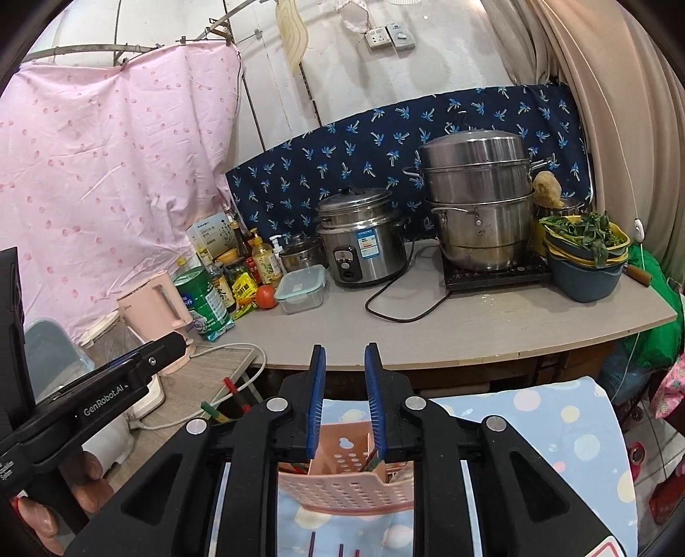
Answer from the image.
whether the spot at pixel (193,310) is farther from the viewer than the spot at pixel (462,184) yes
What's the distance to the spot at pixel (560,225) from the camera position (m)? Maybe 0.408 m.
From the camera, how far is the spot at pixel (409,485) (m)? 0.215 m from the camera.
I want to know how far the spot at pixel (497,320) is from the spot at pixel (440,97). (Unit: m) roughly 0.732 m
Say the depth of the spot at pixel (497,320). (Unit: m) Roughly 0.488 m from the viewpoint.
